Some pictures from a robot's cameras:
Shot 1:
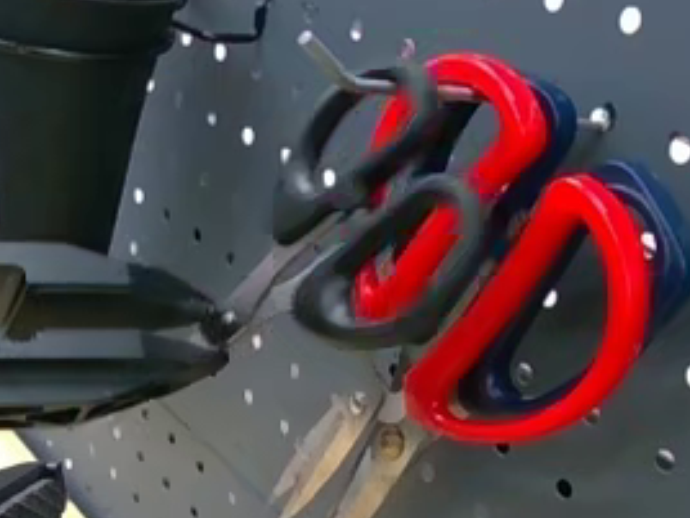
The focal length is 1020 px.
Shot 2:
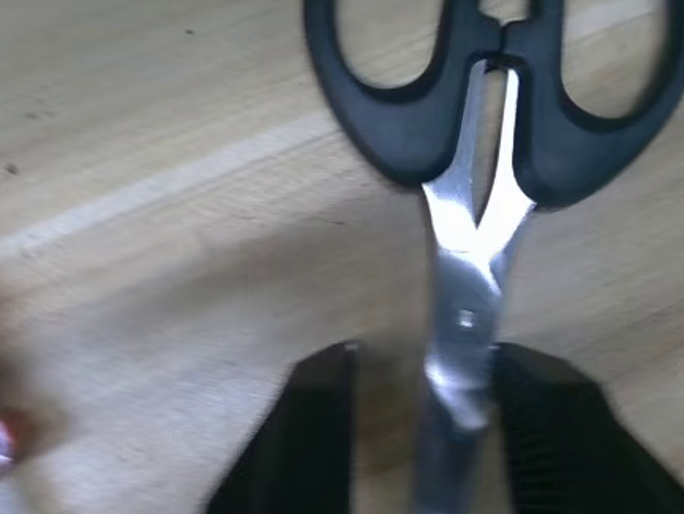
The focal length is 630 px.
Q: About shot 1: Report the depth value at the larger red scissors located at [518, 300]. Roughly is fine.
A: 229 mm
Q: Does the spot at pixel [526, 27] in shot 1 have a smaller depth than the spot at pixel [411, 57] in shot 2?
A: no
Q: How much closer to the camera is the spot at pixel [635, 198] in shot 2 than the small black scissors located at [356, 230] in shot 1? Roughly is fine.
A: 136 mm
